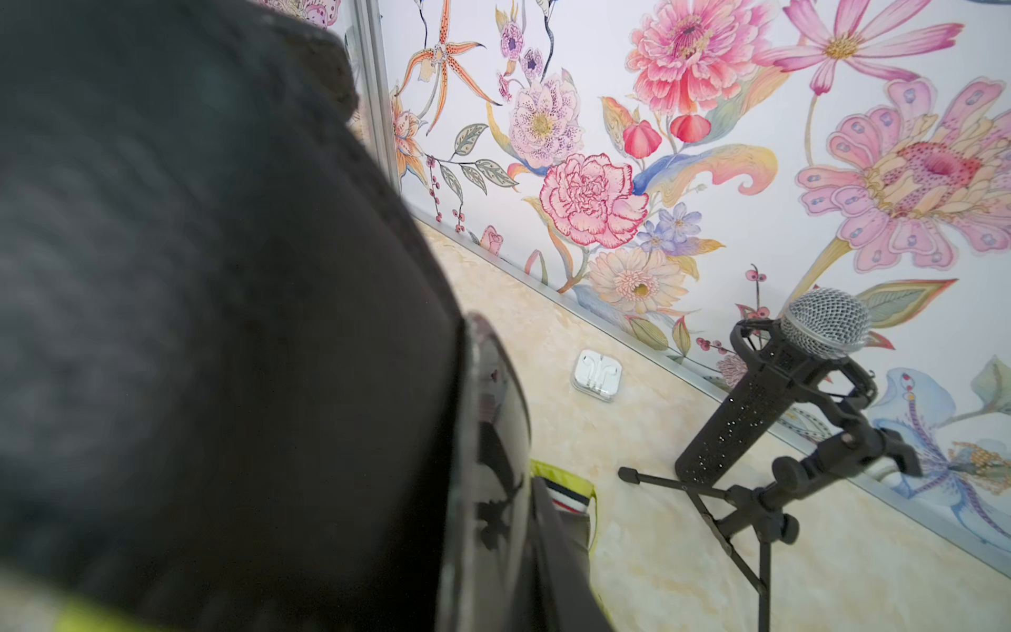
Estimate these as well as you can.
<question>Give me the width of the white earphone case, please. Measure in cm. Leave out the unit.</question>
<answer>6.1</answer>
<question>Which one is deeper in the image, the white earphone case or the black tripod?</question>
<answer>white earphone case</answer>
